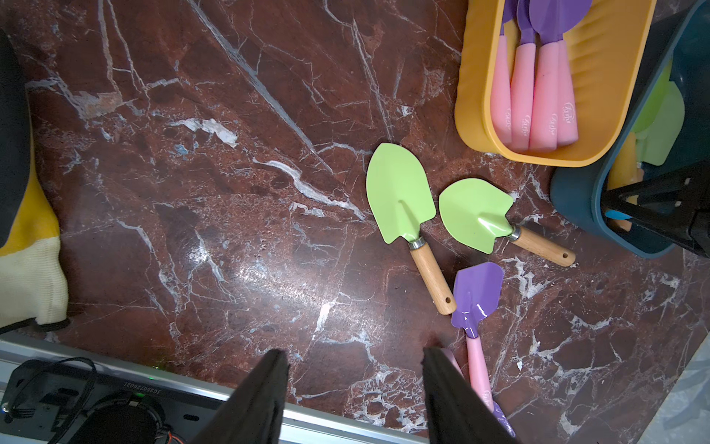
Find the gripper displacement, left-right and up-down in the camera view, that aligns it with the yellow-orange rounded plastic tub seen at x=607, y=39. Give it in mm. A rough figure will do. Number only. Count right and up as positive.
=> 261, 129
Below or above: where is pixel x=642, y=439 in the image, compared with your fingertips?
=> below
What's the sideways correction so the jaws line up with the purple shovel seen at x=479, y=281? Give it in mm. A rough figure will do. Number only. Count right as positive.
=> 156
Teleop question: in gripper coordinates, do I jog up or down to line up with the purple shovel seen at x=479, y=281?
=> down
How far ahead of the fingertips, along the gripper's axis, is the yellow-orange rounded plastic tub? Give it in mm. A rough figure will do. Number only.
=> 244
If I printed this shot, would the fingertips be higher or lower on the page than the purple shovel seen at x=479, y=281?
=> lower
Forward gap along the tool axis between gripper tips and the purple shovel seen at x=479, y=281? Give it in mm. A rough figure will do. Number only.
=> 180
